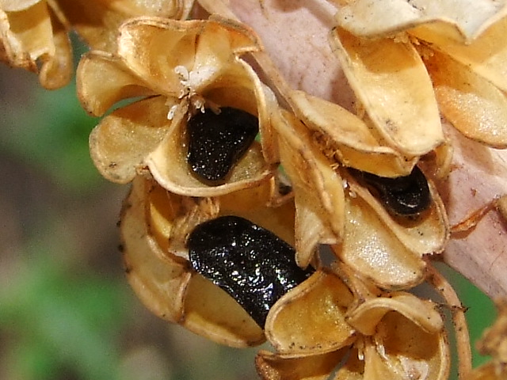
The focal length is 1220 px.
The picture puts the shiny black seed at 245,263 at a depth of 7 cm.
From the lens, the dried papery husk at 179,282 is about 8 cm away.
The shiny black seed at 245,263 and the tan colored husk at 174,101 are 1 cm apart.
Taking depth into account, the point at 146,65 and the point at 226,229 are 1 cm apart.
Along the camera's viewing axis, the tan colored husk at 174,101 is 7 cm out.
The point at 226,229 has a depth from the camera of 7 cm.
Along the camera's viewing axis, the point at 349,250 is 7 cm out.
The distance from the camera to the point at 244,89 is 7 cm.
